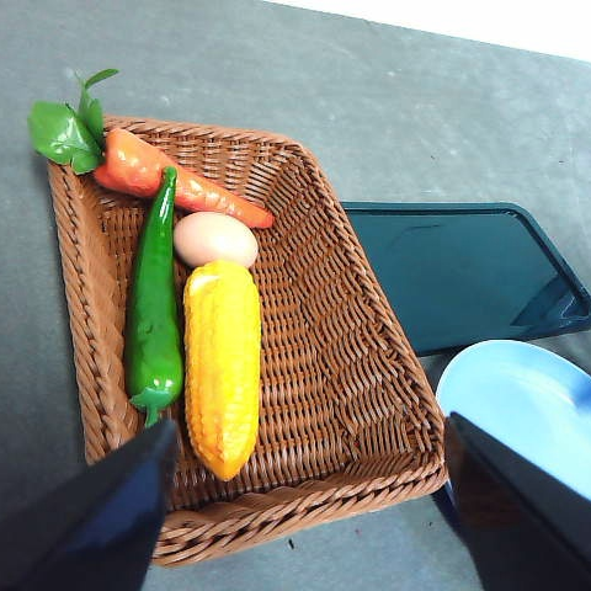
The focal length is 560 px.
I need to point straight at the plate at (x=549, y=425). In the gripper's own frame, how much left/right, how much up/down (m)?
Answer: 0.192 m right / 0.187 m down
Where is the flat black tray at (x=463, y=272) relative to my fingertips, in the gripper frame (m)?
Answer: 0.144 m right / 0.096 m down / 0.406 m forward
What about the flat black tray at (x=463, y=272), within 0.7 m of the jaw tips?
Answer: yep
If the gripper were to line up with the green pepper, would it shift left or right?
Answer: left
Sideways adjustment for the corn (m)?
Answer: 0.054 m left
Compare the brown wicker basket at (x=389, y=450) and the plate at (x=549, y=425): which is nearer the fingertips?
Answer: the brown wicker basket
